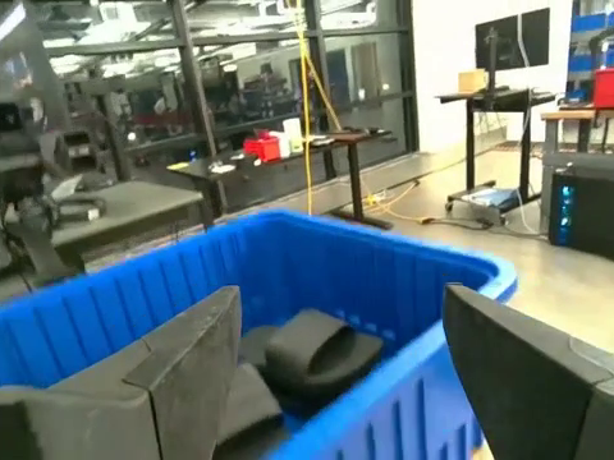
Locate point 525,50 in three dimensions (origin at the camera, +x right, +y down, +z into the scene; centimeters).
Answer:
(152.9, -125.9, 288.3)

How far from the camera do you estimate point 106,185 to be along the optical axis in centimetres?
142.3

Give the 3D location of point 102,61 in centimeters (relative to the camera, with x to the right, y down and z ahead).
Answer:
(-164.4, -135.6, 331.5)

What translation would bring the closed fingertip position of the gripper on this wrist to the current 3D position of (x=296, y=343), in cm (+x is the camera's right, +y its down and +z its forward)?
(-2.3, 11.2, 36.8)

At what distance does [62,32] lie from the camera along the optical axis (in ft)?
10.211

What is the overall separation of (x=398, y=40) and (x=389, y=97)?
0.749 meters

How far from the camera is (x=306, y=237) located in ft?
2.097

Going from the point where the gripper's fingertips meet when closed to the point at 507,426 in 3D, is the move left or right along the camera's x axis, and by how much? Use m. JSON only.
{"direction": "right", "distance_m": 0.028}

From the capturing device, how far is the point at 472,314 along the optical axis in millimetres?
89

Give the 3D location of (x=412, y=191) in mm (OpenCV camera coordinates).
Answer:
(1128, -416, 4424)

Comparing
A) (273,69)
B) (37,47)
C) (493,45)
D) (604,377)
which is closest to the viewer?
(604,377)

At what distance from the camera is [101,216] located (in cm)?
106.3

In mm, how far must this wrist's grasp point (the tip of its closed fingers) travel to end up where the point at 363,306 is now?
489

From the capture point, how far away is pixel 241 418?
0.393 meters

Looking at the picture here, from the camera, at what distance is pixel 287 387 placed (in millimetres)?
479

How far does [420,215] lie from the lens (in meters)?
3.707

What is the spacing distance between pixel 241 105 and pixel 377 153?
82.50 inches

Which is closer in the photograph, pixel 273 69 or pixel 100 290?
pixel 100 290

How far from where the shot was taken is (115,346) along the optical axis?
552 millimetres

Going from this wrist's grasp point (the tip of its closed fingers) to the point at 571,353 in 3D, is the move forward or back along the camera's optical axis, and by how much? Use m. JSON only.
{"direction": "back", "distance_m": 0.041}

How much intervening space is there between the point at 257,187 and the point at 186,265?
11.921ft

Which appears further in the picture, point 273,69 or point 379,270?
point 273,69

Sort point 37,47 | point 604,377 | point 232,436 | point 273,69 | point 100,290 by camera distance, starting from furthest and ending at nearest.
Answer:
point 273,69 → point 37,47 → point 100,290 → point 232,436 → point 604,377

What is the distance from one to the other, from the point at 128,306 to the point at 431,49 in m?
5.601

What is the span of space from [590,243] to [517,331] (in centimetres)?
312.9

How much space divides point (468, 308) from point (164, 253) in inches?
21.63

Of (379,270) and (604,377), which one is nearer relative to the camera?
(604,377)
